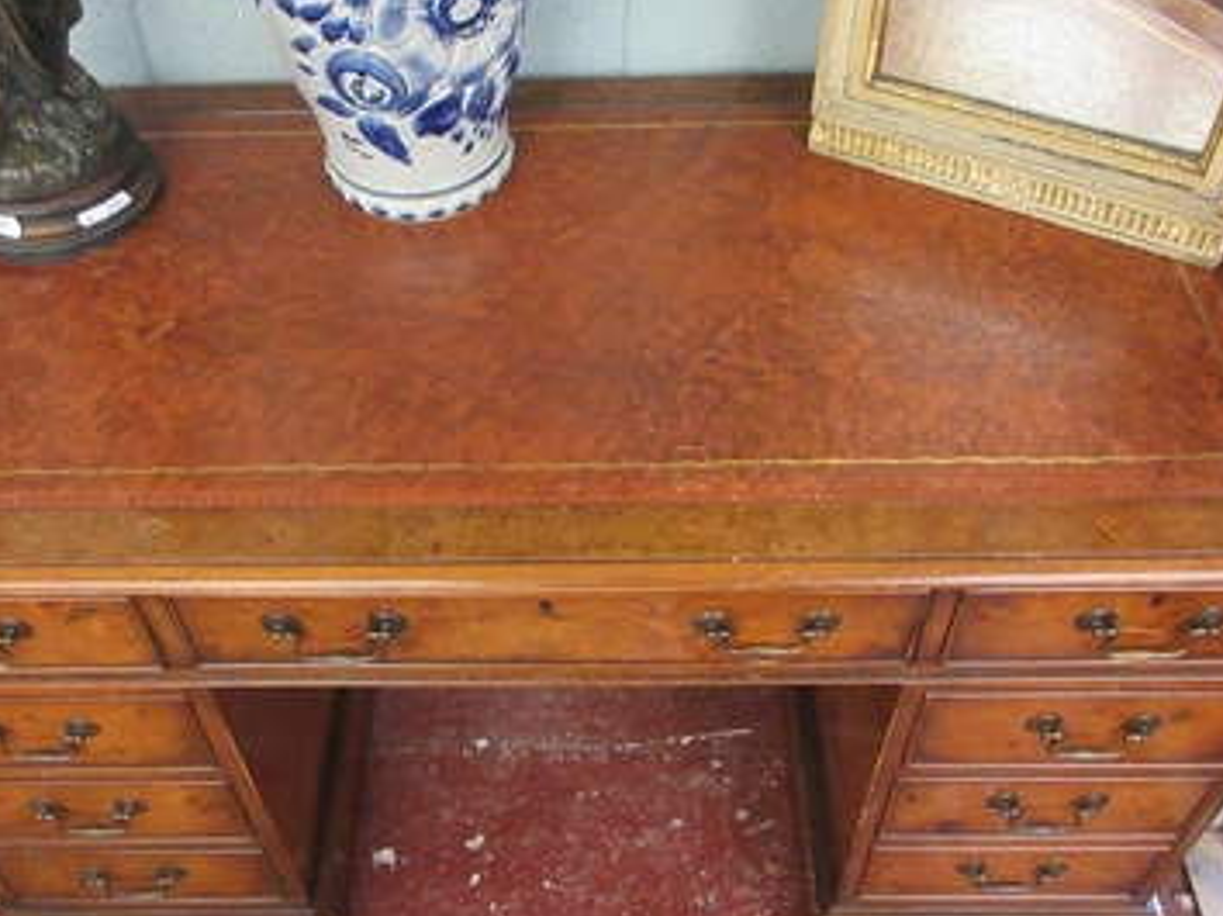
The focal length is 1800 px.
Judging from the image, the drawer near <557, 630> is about 0.56 m long.
